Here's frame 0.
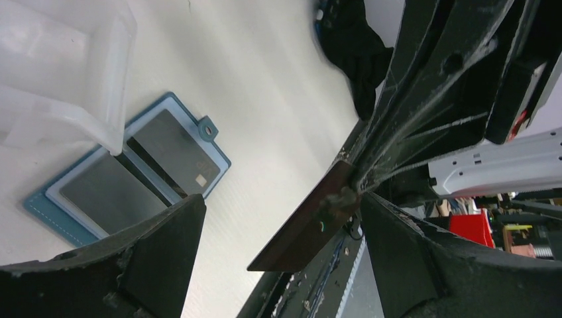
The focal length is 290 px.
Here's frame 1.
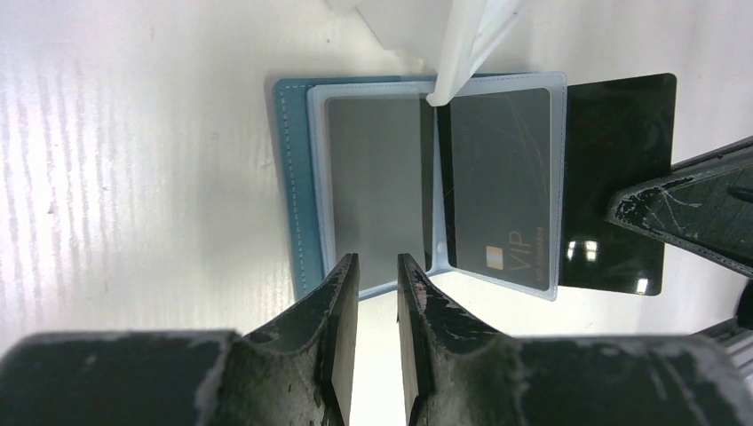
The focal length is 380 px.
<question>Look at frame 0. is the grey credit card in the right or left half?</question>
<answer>left</answer>
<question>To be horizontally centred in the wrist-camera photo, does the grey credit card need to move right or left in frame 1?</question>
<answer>left</answer>
